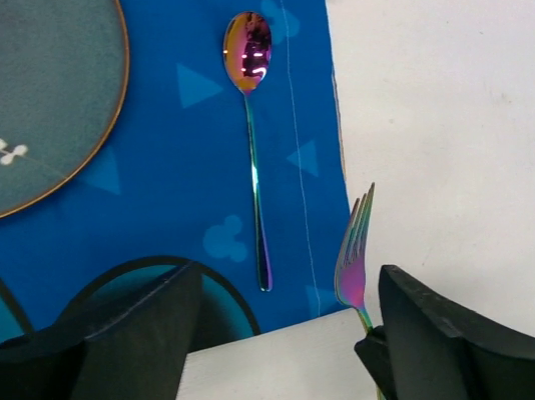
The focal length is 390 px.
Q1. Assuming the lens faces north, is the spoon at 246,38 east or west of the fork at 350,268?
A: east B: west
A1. B: west

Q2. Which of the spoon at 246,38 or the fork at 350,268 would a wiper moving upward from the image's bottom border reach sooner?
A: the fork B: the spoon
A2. A: the fork

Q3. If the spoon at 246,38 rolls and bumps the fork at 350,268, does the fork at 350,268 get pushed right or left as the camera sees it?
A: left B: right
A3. B: right

